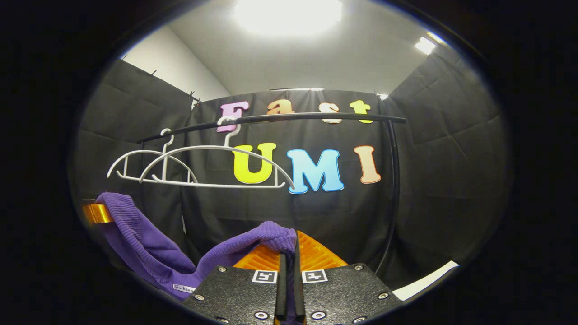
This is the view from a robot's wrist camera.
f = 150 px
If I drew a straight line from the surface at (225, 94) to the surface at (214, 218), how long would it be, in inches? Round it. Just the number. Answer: 104
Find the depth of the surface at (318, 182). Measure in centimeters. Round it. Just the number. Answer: 83
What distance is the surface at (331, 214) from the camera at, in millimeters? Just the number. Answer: 759
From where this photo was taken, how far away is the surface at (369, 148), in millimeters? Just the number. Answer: 894
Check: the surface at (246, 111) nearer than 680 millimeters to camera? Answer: Nope
